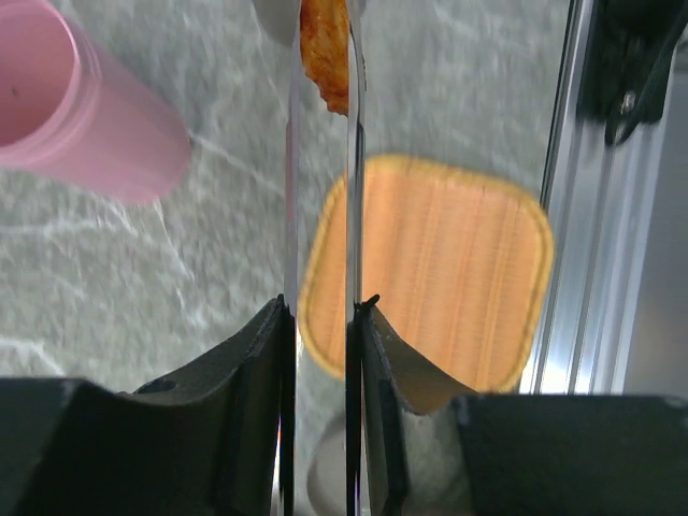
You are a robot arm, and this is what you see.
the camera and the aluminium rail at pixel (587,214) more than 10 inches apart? yes
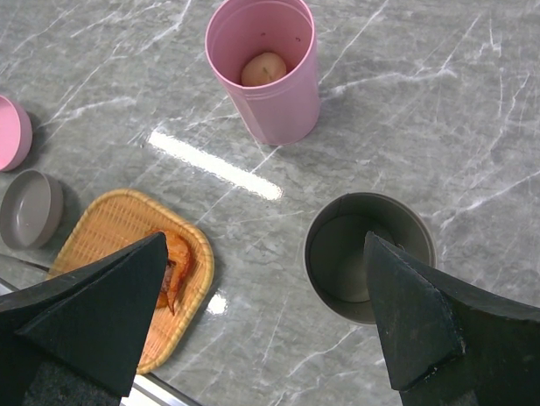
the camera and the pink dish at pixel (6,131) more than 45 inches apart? no
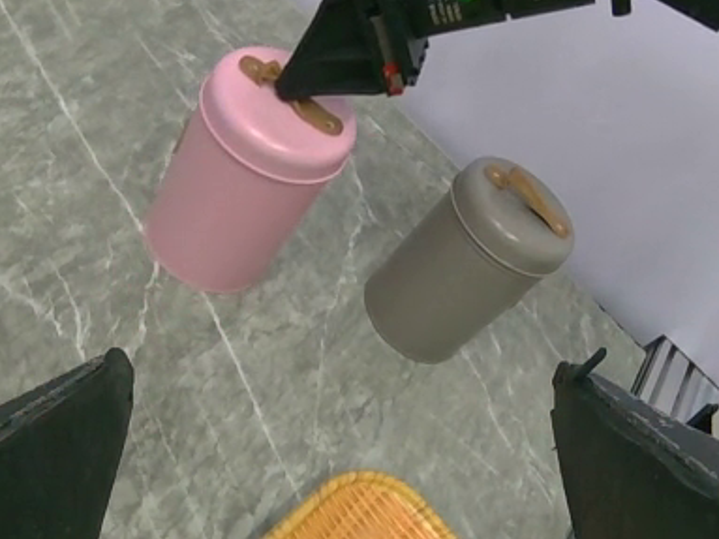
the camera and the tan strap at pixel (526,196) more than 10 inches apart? yes
